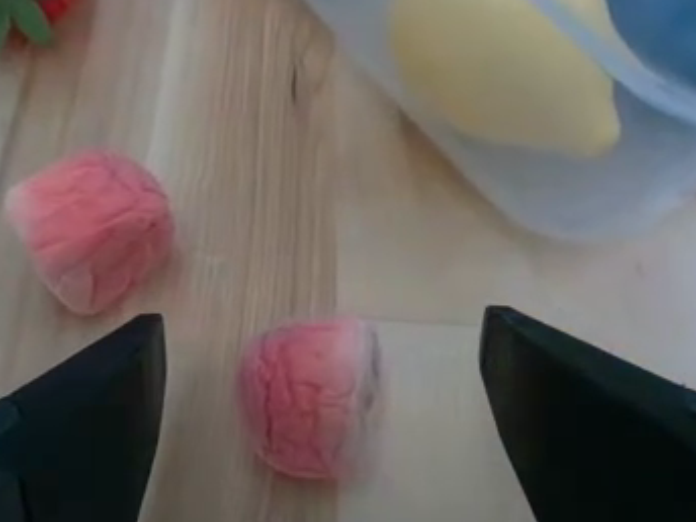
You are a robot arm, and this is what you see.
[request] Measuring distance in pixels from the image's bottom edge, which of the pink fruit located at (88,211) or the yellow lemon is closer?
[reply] The pink fruit
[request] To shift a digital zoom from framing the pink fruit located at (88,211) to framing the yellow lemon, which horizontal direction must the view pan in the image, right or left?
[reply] Right
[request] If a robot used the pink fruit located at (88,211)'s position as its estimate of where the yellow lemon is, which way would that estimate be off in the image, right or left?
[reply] Left
